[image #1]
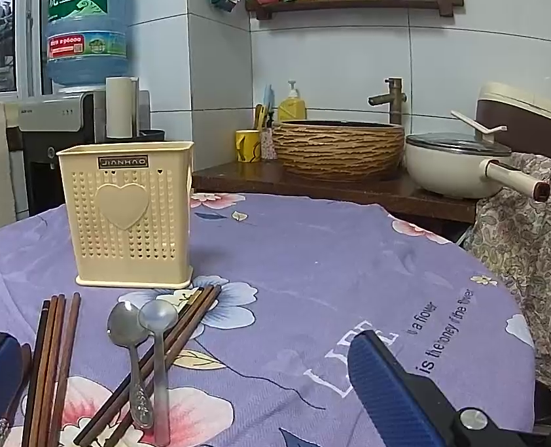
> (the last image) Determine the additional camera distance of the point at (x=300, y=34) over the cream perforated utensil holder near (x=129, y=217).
About 93.7 cm.
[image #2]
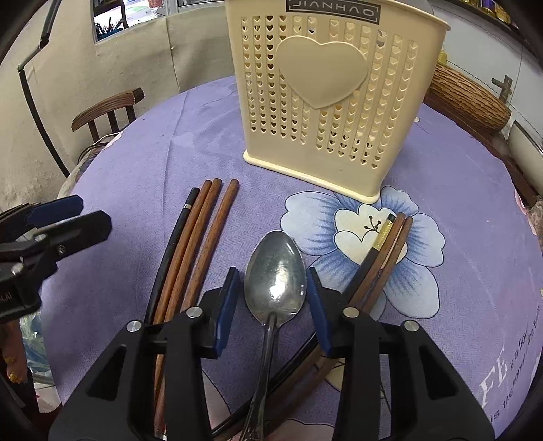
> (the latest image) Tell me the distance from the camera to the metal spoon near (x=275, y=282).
About 11.4 cm.
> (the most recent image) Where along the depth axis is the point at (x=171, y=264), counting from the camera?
About 12.7 cm.
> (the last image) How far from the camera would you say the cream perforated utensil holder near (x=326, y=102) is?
About 11.6 cm.
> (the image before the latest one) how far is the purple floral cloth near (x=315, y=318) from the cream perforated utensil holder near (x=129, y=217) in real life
About 21.5 cm.
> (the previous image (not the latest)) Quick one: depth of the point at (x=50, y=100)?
About 96.7 cm.
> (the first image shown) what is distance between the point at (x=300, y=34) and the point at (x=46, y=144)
About 94.2 cm.
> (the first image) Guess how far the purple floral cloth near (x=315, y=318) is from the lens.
About 37.7 cm.
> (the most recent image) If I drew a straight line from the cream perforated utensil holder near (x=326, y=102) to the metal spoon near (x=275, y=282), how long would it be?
About 11.6 cm.
